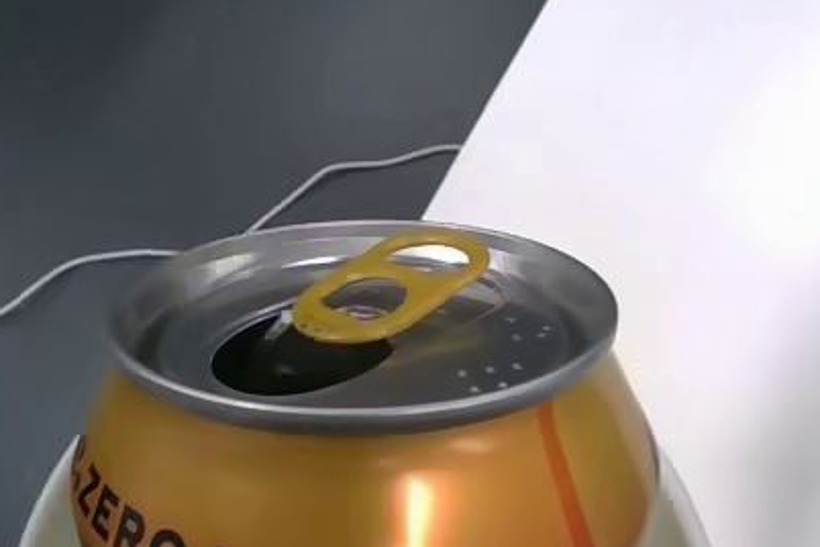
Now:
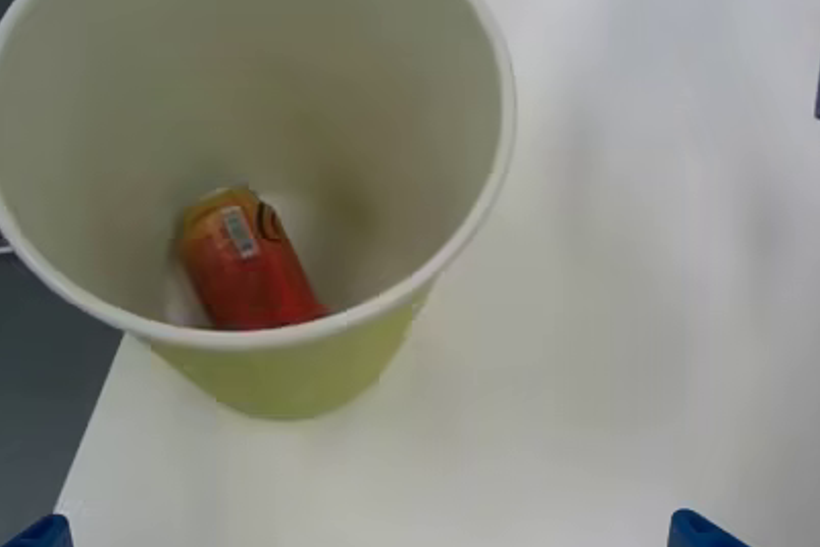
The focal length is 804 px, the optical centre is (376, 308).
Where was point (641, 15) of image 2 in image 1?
out of view
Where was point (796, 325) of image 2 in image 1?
out of view
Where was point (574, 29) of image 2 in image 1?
out of view
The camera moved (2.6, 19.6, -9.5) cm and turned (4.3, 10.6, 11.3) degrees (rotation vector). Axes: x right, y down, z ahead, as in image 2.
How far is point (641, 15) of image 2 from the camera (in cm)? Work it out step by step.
Same point in image 1: out of view, so can't triangulate
Depth: about 63.6 cm
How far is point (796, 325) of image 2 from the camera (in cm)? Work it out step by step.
Same point in image 1: out of view, so can't triangulate
Depth: about 54.1 cm
